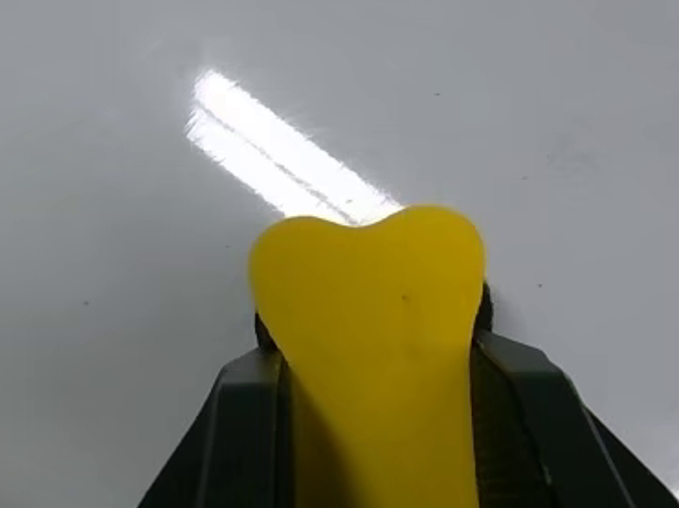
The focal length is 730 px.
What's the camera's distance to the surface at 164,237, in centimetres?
around 12.3 centimetres

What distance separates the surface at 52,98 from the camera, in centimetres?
around 13.3 centimetres

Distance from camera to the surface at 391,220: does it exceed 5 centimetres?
yes

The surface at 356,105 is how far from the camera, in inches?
around 4.9 inches

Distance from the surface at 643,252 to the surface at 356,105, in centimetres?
around 5.2 centimetres

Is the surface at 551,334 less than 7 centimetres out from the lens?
no

